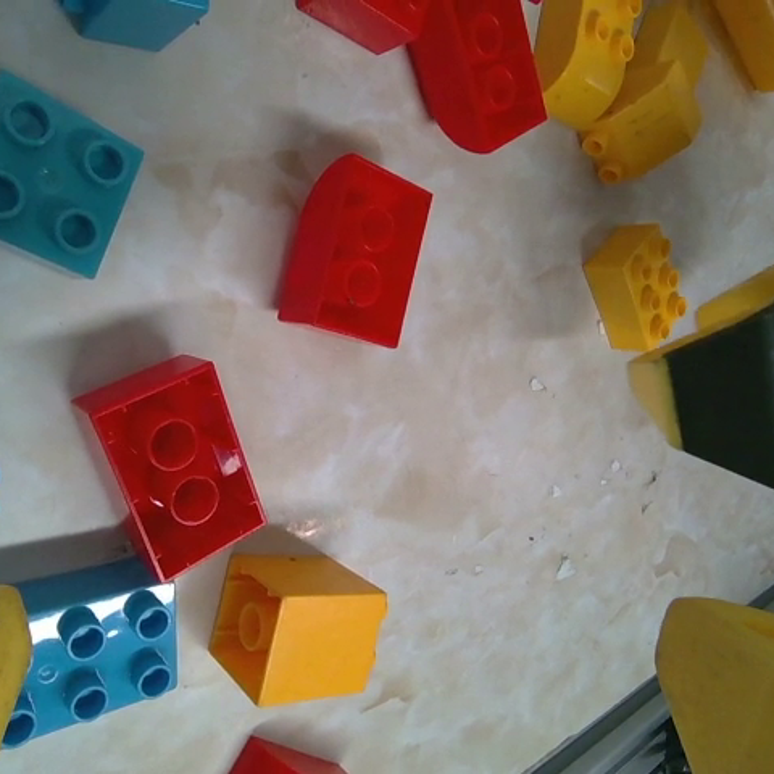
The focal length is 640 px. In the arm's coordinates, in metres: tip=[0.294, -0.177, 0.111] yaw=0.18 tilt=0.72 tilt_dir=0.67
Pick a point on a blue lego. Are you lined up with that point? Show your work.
Blue lego: at (44, 178)
Spot straight below the gripper: (150, 495)
Gap right in the image: about -0.020 m
Gap up in the image: about 0.073 m
Image right, in the arm's axes = (cos(yaw), sin(yaw)) = (cos(0.18), sin(0.18)) = (0.984, 0.179)
Image up, in the arm's axes = (-sin(yaw), cos(yaw)) = (-0.179, 0.984)
Move = gap right * image right + gap up * image up = -0.020 * (0.984, 0.179) + 0.073 * (-0.179, 0.984) = (-0.033, 0.068) m
Goal = tip + move = (0.294, -0.177) + (-0.033, 0.068) = (0.261, -0.109) m
Length of the move = sqrt((-0.033)^2 + 0.068^2) = 0.076 m
Lined up (within 0.02 m)? 0.076 >= 0.02, so no
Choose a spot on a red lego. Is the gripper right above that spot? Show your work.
Red lego: at (162, 423)
Spot straight below the gripper: (150, 495)
Gap right in the image: about 0.002 m
Gap up in the image: about 0.019 m
Image right, in the arm's axes = (cos(yaw), sin(yaw)) = (cos(0.18), sin(0.18)) = (0.984, 0.179)
Image up, in the arm's axes = (-sin(yaw), cos(yaw)) = (-0.179, 0.984)
Move = gap right * image right + gap up * image up = 0.002 * (0.984, 0.179) + 0.019 * (-0.179, 0.984) = (-0.001, 0.019) m
Goal = tip + move = (0.294, -0.177) + (-0.001, 0.019) = (0.293, -0.158) m
Length of the move = sqrt((-0.001)^2 + 0.019^2) = 0.019 m
Lined up (within 0.02 m)? 0.019 < 0.02, so yes
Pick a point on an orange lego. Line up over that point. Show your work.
Orange lego: at (297, 621)
Spot straight below the gripper: (150, 495)
Gap right in the image: about 0.036 m
Gap up in the image: about -0.039 m
Image right, in the arm's axes = (cos(yaw), sin(yaw)) = (cos(0.18), sin(0.18)) = (0.984, 0.179)
Image up, in the arm's axes = (-sin(yaw), cos(yaw)) = (-0.179, 0.984)
Move = gap right * image right + gap up * image up = 0.036 * (0.984, 0.179) + (-0.039) * (-0.179, 0.984) = (0.042, -0.032) m
Goal = tip + move = (0.294, -0.177) + (0.042, -0.032) = (0.336, -0.209) m
Length of the move = sqrt(0.042^2 + (-0.032)^2) = 0.053 m
Lined up to begin with (within 0.02 m)? 0.053 >= 0.02, so no
